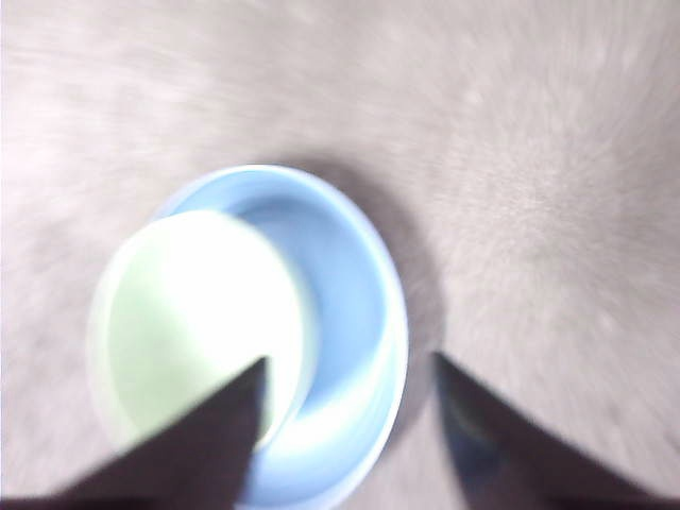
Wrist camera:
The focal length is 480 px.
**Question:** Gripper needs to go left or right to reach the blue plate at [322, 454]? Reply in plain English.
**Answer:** I'd say left.

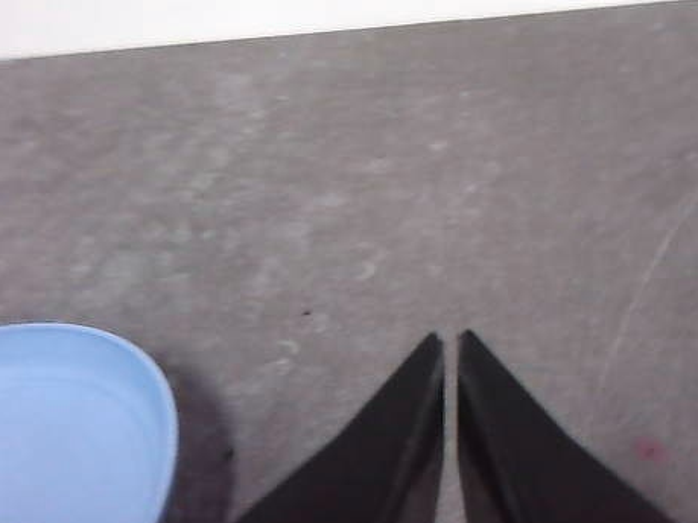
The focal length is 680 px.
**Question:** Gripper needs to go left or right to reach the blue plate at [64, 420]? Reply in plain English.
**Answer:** I'd say left.

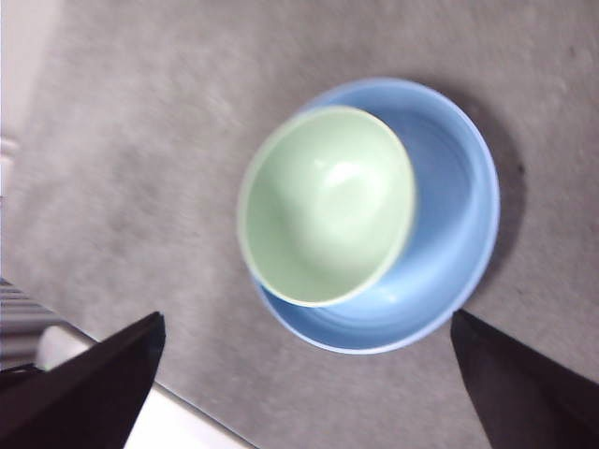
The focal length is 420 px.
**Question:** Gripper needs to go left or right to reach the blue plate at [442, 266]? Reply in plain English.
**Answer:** I'd say right.

